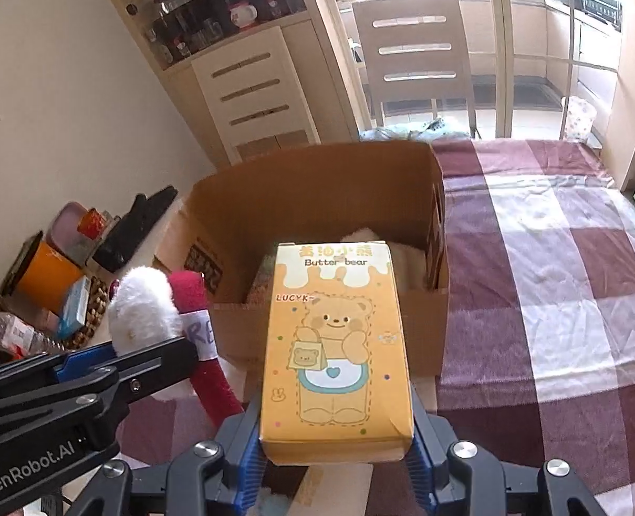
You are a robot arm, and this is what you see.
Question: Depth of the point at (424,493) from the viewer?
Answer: roughly 6.3 cm

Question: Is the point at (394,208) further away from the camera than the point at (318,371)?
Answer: yep

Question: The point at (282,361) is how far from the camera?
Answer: roughly 9.7 cm

